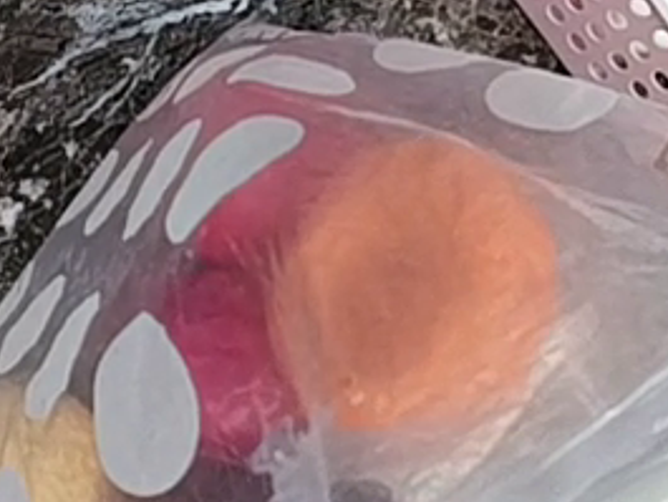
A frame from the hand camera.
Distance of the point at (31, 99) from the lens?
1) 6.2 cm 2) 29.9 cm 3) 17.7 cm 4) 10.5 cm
2
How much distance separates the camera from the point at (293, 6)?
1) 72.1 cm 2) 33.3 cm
2
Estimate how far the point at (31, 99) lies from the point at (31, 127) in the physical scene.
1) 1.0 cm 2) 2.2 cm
1
